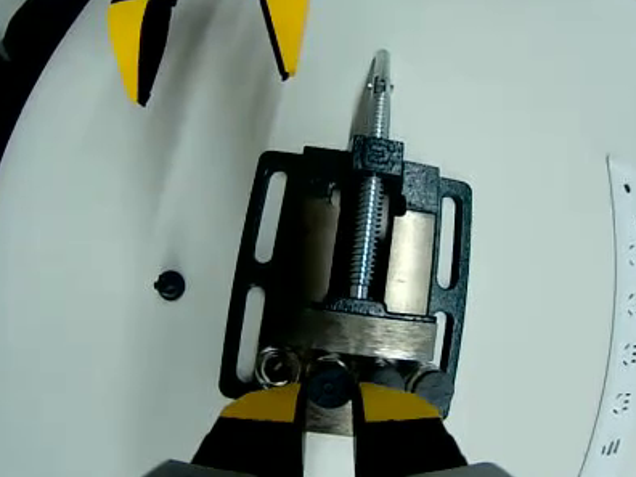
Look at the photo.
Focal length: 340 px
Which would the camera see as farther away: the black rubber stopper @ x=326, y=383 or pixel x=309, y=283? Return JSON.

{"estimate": "pixel x=309, y=283"}

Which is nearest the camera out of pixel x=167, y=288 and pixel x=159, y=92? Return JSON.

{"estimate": "pixel x=167, y=288"}

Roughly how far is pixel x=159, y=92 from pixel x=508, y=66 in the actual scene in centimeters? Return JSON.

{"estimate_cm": 29.0}

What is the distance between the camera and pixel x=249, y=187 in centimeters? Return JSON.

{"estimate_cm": 21.1}

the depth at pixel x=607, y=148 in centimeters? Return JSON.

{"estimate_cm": 21.6}

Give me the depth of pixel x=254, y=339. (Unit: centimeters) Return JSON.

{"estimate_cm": 19.2}

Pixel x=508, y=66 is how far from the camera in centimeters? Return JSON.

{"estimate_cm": 23.1}

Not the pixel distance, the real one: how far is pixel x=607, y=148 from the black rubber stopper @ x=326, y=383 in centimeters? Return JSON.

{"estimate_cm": 30.9}

